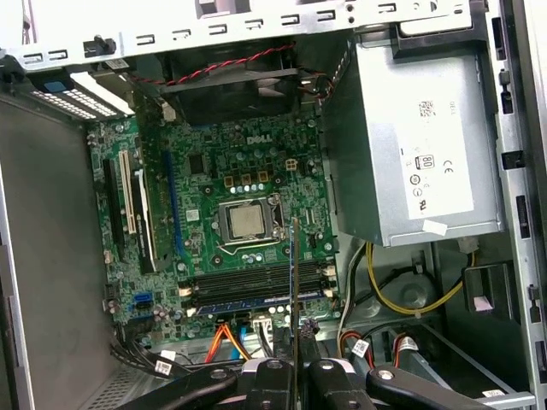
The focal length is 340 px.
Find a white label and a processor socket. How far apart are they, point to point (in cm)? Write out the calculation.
White label: at (430, 132), depth ≈ 21.8 cm
Processor socket: at (249, 221), depth ≈ 35.4 cm
Difference in the image plane ≈ 14.0 cm
Depth difference = 35.4 − 21.8 = 13.6 cm
Straight-line distance = √(difference in the image plane² + depth difference²) = √(14.0² + 13.6²) = 19.5 cm
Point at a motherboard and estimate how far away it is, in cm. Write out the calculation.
Position in the image: (198, 204)
Opposite edges: (101, 227), (327, 205)
Apparent span = √((327 − 101)² + (227 − 205)²) = 227 px
Physical span ≈ 24.1 cm
Distance = focal length × physical span / apparent span = 340 × 24.1 / 227 = 36.1 cm
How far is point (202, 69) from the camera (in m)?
0.210
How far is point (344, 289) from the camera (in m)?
0.363
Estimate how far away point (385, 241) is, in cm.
21.8
